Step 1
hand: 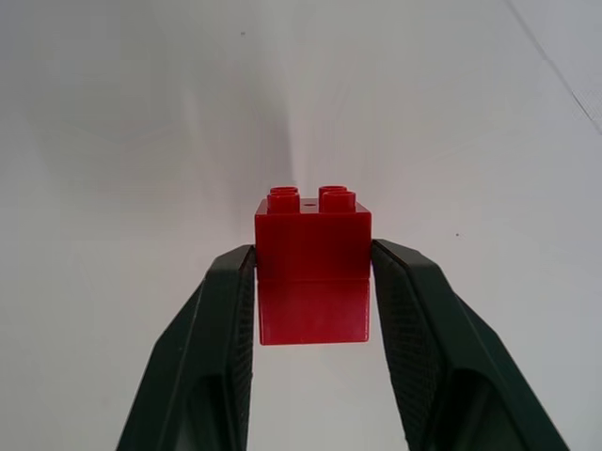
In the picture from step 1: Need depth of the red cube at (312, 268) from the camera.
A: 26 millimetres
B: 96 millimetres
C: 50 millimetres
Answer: B
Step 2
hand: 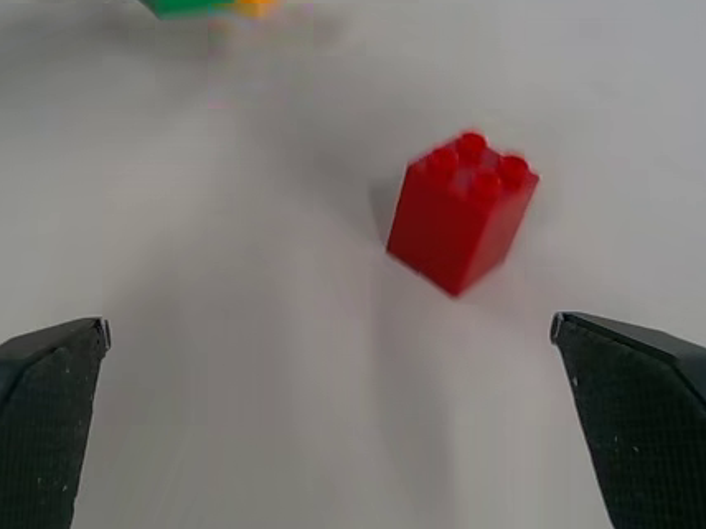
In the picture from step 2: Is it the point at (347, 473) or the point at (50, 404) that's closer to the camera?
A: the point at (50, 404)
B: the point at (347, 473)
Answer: A
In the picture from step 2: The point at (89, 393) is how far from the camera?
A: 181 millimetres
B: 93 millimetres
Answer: B
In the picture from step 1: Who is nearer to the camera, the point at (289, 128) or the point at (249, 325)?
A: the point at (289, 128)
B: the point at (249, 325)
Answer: B
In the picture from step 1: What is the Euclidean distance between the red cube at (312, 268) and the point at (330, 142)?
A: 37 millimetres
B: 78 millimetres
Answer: B
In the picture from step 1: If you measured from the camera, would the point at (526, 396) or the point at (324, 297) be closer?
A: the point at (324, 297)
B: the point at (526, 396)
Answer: B
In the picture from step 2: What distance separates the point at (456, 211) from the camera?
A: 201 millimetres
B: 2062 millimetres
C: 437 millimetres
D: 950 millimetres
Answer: A
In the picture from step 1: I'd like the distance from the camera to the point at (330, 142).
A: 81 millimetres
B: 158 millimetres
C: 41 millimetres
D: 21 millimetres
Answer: B
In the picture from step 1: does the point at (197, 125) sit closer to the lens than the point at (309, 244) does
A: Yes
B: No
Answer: B
